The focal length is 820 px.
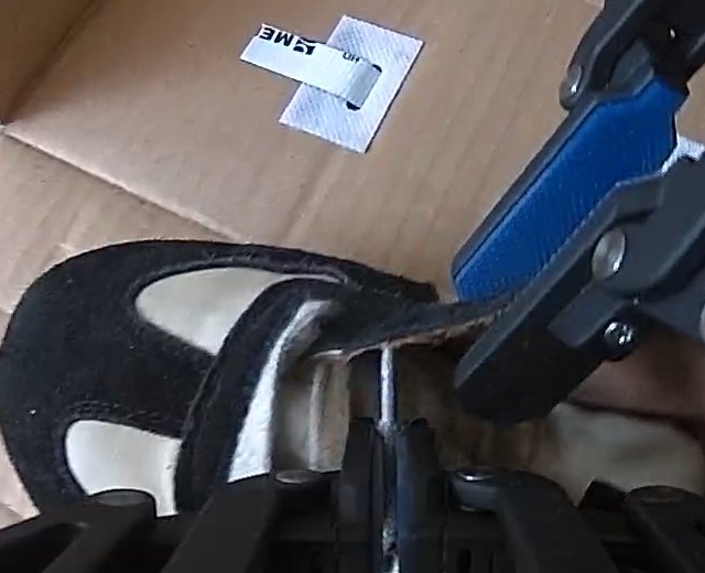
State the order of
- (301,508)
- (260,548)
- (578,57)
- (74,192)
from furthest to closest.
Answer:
1. (74,192)
2. (578,57)
3. (301,508)
4. (260,548)

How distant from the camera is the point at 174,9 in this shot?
0.268m

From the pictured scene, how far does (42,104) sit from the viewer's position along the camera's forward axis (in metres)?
0.259

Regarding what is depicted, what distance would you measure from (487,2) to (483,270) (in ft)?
0.467

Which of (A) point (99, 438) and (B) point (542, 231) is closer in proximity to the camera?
(B) point (542, 231)

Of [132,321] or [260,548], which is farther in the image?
[132,321]

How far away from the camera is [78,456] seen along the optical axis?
6.72 inches

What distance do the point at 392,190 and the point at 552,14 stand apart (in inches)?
3.36

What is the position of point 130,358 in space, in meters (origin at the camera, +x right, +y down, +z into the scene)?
(-0.048, 0.016, 0.174)

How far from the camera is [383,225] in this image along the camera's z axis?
236 mm

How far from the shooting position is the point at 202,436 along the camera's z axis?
15.8cm

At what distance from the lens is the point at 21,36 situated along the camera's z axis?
24.6 cm

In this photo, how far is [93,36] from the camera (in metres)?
0.267

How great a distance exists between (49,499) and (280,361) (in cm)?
6.8

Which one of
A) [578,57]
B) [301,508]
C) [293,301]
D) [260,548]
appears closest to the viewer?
[260,548]

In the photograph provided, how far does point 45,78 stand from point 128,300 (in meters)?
0.123

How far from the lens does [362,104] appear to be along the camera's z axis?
0.250 metres

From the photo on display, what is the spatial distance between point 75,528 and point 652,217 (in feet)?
0.272

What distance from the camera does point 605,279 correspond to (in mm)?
109

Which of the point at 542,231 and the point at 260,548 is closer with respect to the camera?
the point at 260,548

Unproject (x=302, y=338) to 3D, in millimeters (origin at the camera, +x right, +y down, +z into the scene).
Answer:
(-10, 10, 158)

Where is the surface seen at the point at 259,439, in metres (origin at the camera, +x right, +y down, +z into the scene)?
(-0.017, 0.028, 0.150)
